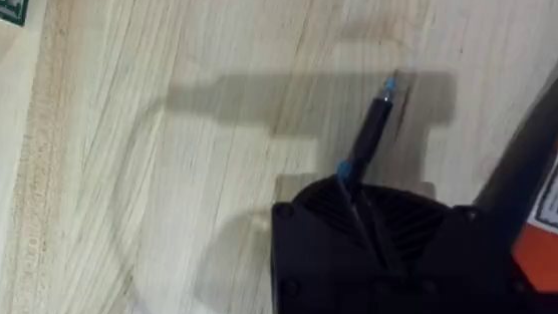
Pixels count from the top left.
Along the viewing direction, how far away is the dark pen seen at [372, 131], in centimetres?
21 cm

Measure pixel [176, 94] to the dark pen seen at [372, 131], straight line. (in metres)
0.12 m

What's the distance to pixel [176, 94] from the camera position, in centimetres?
22 cm

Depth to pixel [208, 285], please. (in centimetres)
22 cm

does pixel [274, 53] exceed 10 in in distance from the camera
nope

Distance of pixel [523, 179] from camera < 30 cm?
yep

